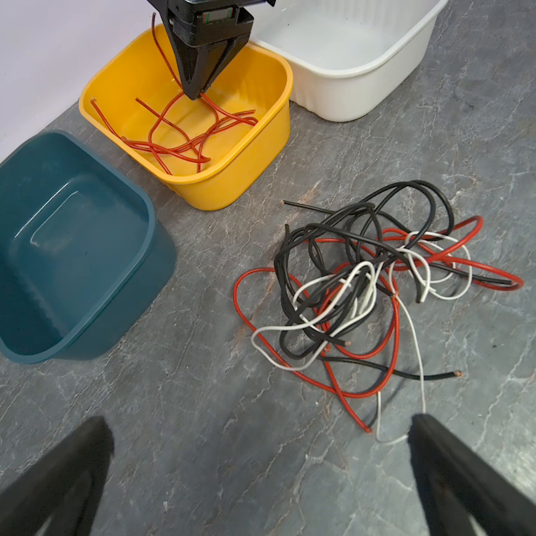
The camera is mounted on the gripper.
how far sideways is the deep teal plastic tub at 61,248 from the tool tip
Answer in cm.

Just about 22.2 centimeters to the left.

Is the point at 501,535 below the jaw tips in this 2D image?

Yes.

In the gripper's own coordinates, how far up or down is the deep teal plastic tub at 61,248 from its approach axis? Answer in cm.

The up/down move of the end effector in its own frame that lines it up with the deep teal plastic tub at 61,248 is 5.7 centimeters down.

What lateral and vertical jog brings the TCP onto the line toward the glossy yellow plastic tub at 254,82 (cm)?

The offset is 0.7 centimeters to the right and 10.6 centimeters up.

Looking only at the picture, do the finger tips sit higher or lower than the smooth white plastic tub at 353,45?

The finger tips are lower in the picture.

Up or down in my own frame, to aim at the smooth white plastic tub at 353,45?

It's up.

